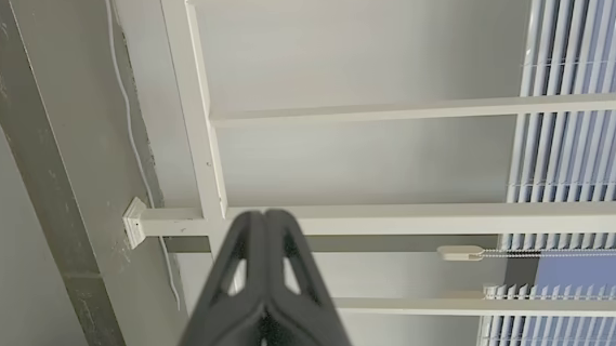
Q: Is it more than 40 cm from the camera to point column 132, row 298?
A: Yes.
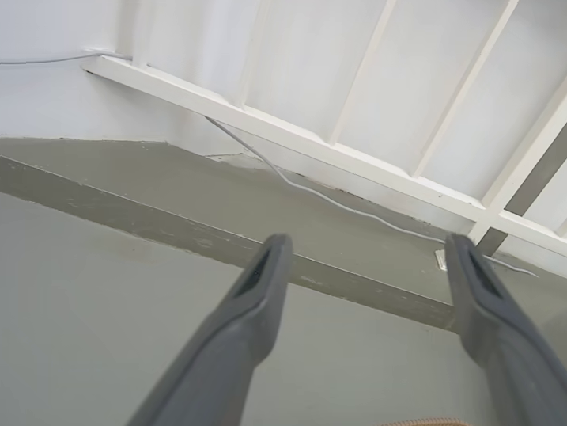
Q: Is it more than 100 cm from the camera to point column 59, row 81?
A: No.
